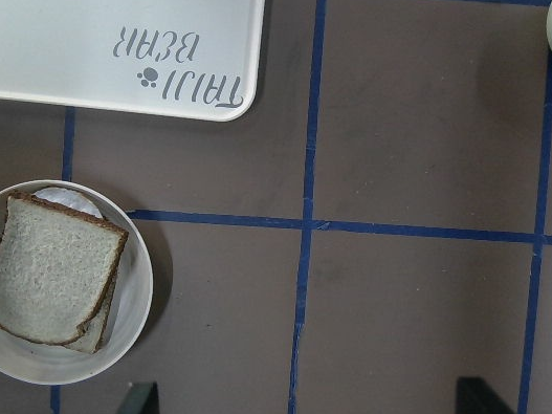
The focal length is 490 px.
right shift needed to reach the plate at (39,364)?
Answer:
No
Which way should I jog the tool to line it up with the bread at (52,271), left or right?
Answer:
Left.
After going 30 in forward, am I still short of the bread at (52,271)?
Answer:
No
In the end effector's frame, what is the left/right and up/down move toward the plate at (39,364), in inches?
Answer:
To center the plate at (39,364) on the tool axis, the gripper moves 9.6 in to the left and 5.0 in down.
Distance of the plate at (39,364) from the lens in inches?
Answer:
Close to 19.3 in.
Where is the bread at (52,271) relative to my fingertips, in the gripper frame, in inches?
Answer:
Shift 8.4 in to the left, 1.1 in down and 11.5 in forward.
